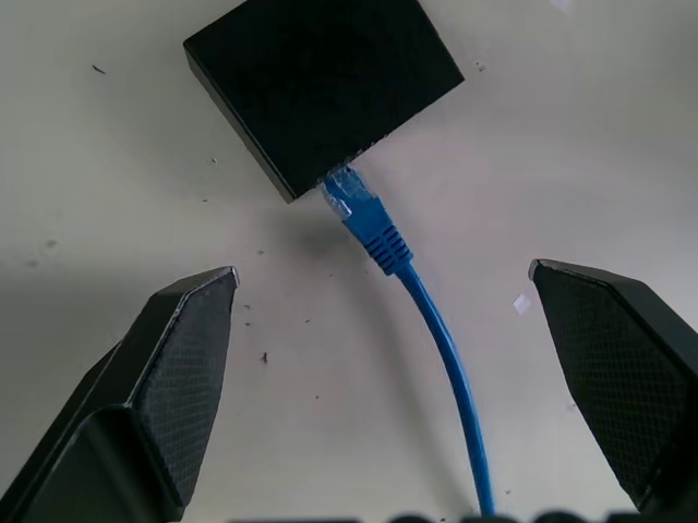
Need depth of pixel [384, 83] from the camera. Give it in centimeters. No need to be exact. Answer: Approximately 11 cm
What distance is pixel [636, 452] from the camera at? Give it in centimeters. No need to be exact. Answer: Approximately 7 cm
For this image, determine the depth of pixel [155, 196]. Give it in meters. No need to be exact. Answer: Approximately 0.11 m
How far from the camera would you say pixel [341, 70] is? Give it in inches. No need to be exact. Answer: Approximately 4 in
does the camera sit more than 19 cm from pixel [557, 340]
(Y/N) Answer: N
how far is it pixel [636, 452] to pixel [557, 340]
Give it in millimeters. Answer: Approximately 28 mm
